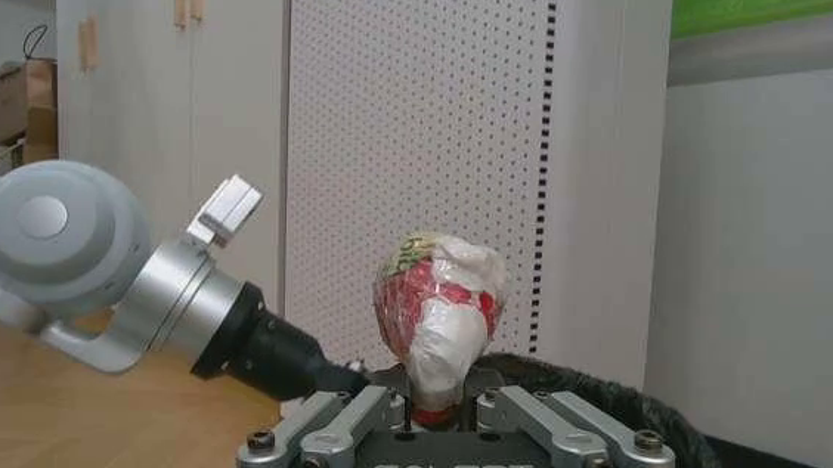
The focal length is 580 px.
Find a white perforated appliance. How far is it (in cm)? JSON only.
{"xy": [479, 31], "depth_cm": 77.1}
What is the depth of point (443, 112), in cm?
82.0
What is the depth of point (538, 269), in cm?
71.5
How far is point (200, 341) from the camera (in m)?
0.346
